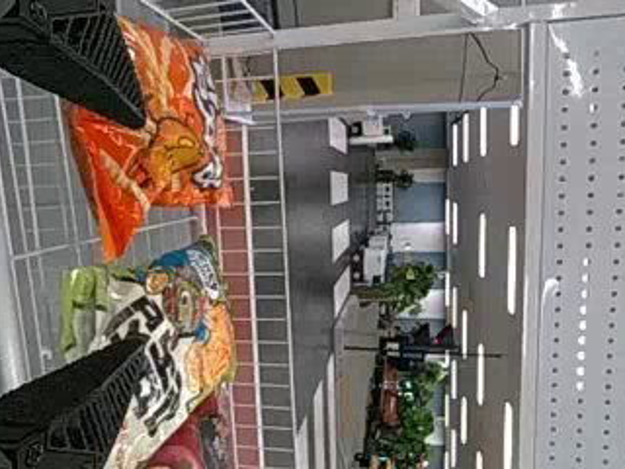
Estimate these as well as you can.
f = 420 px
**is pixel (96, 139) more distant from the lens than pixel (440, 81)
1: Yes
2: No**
2: No

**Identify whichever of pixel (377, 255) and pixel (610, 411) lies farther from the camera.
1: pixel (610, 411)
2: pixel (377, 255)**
2: pixel (377, 255)

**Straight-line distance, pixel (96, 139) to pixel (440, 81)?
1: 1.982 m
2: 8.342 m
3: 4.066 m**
1: 1.982 m

